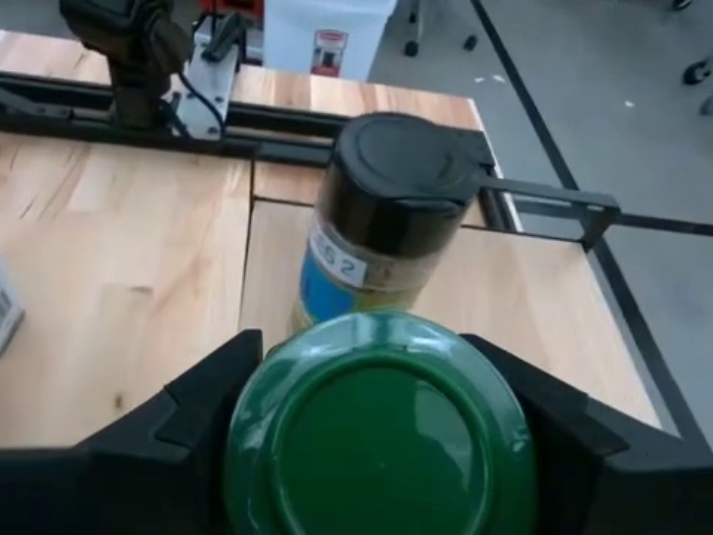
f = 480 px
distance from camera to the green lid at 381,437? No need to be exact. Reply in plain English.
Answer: Its depth is about 7 centimeters.
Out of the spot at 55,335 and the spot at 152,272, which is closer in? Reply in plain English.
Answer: It looks like the spot at 55,335 is nearer.
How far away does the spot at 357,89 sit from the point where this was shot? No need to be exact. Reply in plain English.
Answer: It's 63 centimeters away.
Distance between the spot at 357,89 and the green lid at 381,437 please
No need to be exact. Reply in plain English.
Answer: Estimated: 62 centimeters.
